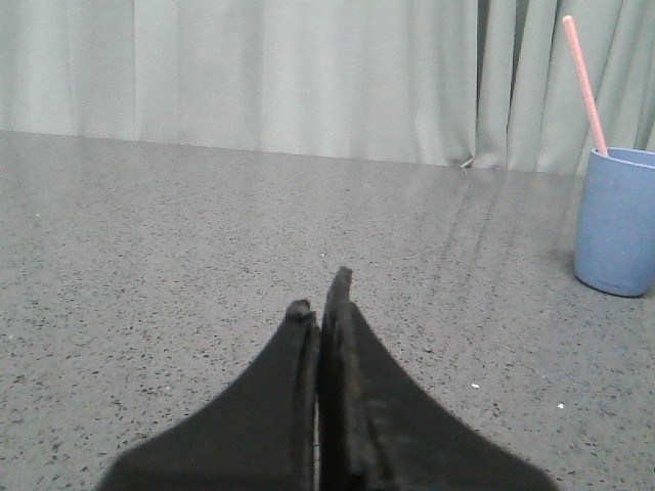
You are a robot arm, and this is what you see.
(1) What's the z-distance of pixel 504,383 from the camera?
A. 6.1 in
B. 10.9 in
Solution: B. 10.9 in
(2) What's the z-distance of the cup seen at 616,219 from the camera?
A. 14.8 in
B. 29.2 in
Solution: A. 14.8 in
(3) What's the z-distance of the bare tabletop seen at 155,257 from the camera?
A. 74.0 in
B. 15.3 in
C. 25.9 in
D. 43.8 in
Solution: B. 15.3 in
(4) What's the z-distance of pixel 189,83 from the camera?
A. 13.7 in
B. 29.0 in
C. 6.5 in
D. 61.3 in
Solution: B. 29.0 in
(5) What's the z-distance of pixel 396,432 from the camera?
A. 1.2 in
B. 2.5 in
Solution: B. 2.5 in
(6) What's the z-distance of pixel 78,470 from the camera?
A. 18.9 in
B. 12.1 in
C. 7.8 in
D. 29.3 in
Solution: C. 7.8 in
